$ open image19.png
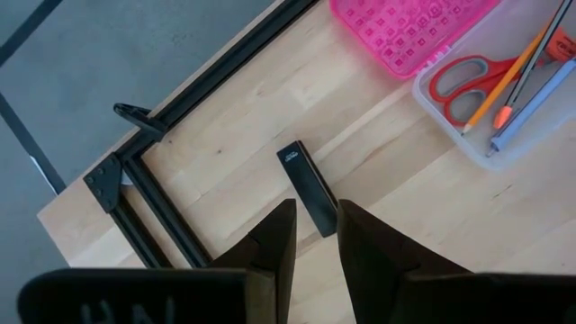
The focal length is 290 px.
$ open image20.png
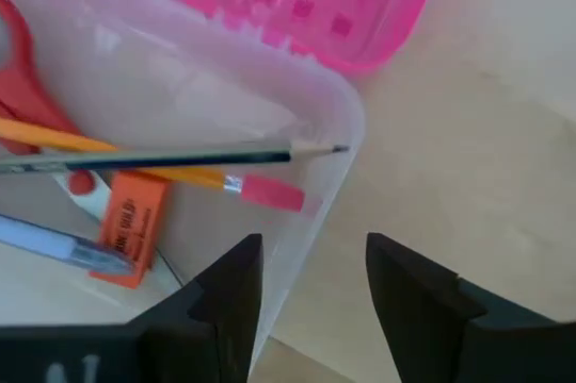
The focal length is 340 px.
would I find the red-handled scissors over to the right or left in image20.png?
Left.

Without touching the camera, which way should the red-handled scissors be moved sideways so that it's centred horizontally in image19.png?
Left.

